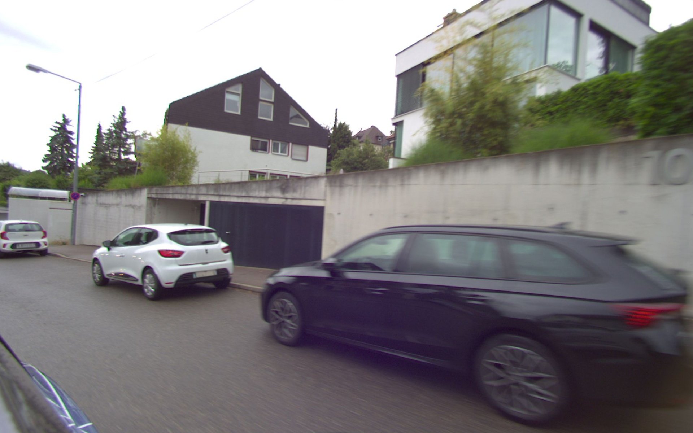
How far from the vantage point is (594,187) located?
5954 millimetres

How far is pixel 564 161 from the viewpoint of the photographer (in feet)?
20.5

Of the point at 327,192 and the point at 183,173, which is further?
the point at 183,173

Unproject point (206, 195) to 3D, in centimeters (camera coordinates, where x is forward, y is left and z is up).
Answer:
(1335, 499, 70)

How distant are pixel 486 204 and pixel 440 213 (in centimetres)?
98

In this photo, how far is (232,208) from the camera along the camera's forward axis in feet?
40.7

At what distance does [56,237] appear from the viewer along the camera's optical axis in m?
22.0

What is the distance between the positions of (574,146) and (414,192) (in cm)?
317

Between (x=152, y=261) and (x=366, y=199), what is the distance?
488 centimetres

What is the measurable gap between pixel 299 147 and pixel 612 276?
28.0 m

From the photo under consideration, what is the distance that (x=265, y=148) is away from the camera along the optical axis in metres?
28.5

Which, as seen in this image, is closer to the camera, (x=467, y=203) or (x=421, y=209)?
(x=467, y=203)

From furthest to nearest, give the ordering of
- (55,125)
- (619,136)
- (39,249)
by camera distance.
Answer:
(55,125)
(39,249)
(619,136)

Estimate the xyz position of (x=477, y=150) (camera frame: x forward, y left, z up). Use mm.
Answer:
(9250, -3508, 1614)

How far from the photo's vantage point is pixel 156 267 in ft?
22.0

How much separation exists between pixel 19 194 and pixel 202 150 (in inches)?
519

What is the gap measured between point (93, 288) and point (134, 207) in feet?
30.6

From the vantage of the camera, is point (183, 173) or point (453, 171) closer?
point (453, 171)

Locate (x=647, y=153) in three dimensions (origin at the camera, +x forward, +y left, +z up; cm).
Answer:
(552, -470, 91)

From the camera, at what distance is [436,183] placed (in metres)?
7.80

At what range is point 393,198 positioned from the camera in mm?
8466

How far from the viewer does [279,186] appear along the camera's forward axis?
1096cm

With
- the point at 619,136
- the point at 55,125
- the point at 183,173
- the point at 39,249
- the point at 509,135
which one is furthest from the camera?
the point at 55,125
